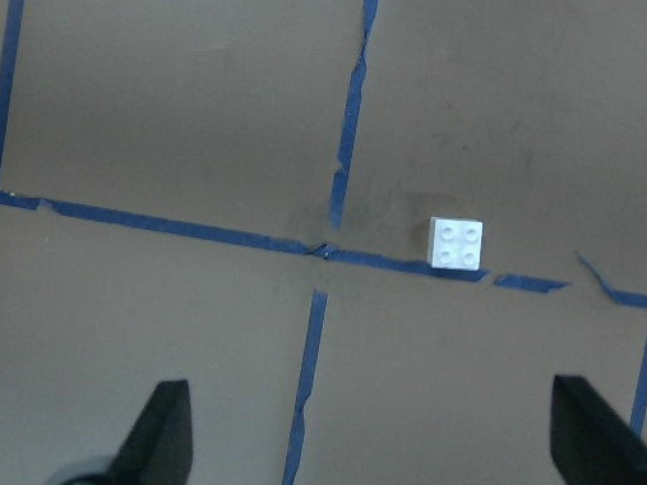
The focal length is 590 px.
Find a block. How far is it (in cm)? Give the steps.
Position in the image: (456, 239)
Opposite edges: (429, 242), (480, 246)
Size in pixels = sqrt((480 - 429)^2 + (246 - 242)^2) = 51 px
Real size: about 3.4 cm
Distance from the camera = focal length * real size / size in pixels = 590 * 3.4 / 51 = 39.3 cm
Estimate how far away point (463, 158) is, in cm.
41.4
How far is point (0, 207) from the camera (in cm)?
41.4
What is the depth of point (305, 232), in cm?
41.6
